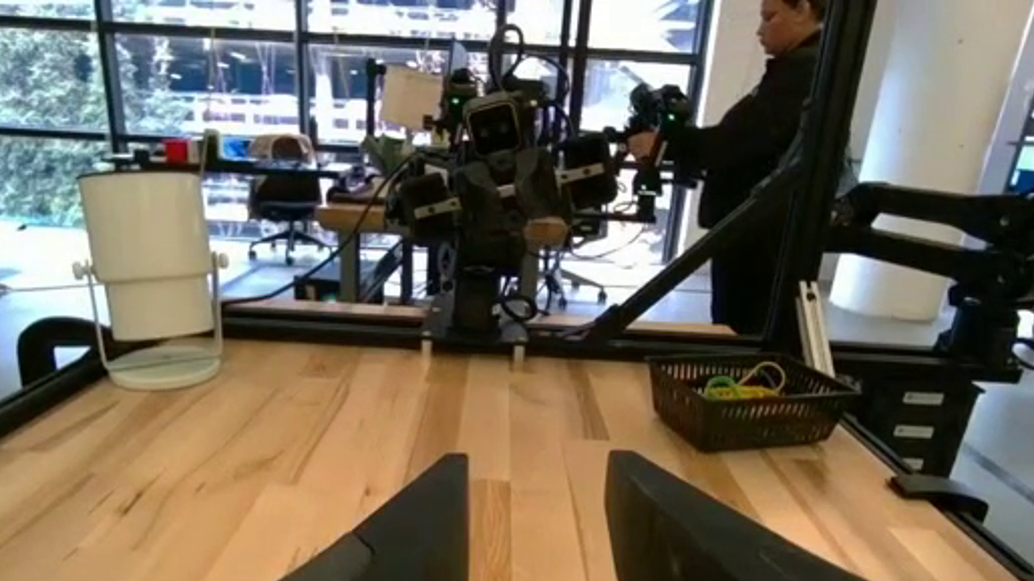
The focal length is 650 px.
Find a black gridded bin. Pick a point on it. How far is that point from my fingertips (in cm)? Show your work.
Where the fingertips would meet: at (545, 482), depth ≈ 11.0 cm
Black gridded bin: at (783, 421), depth ≈ 56.1 cm
Ahead = object depth - fingertip depth = 56.1 - 11.0 = 45.1 cm
Right of the fingertips ≈ 24.8 cm
Down from the fingertips ≈ 2.6 cm
Distance = sqrt(ahead^2 + right^2 + down^2) = sqrt(45.1^2 + 24.8^2 + 2.6^2) = 51.5 cm
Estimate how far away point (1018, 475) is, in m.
2.326
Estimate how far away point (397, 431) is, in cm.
56.3
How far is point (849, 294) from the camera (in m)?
3.677
